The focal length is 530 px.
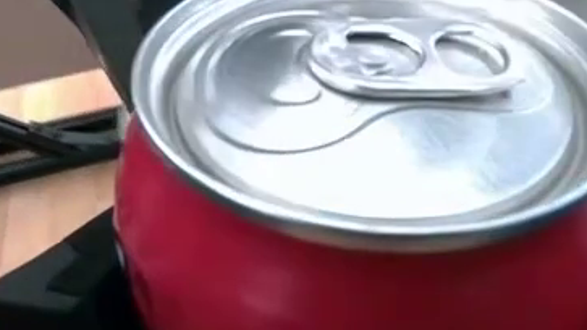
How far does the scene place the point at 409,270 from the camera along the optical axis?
4.4 centimetres

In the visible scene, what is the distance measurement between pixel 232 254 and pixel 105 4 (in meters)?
0.069

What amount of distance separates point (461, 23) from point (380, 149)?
0.080ft

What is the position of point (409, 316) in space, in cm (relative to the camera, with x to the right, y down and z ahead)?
(1.0, 1.2, 4.4)

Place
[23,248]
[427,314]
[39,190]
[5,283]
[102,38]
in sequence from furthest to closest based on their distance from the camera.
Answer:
[39,190]
[23,248]
[102,38]
[5,283]
[427,314]

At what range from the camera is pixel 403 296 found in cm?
4.4

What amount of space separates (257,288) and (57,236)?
0.548 m

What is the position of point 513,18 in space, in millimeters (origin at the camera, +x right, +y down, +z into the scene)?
(27, -18, 62)

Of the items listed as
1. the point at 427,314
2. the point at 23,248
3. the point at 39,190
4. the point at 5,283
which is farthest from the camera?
the point at 39,190

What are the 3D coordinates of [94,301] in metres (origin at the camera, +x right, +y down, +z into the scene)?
(-0.023, 0.016, 0.063)

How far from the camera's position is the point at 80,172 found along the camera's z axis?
0.599m

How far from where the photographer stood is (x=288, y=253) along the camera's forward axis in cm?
4.5

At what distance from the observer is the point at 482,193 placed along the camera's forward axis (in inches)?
1.77

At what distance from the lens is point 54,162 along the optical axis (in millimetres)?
592

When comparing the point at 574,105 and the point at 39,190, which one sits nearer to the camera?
the point at 574,105

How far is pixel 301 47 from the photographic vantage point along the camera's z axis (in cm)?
6.0

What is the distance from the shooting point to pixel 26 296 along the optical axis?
63mm

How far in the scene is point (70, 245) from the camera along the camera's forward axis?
3.00 inches

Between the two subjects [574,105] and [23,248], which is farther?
[23,248]

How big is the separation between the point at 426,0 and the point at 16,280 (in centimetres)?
6.3

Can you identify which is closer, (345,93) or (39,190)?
(345,93)
